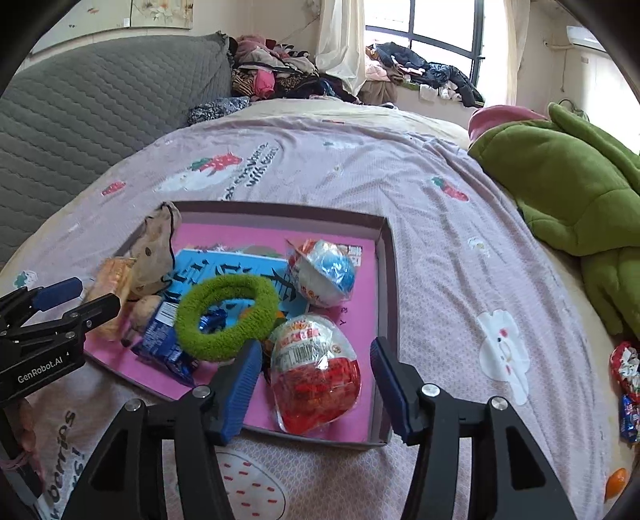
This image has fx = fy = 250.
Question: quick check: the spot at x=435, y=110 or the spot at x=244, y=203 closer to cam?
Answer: the spot at x=244, y=203

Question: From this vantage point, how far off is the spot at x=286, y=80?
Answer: roughly 127.3 cm

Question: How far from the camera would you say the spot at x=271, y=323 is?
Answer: roughly 14.9 cm

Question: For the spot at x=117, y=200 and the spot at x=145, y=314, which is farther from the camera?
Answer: the spot at x=117, y=200

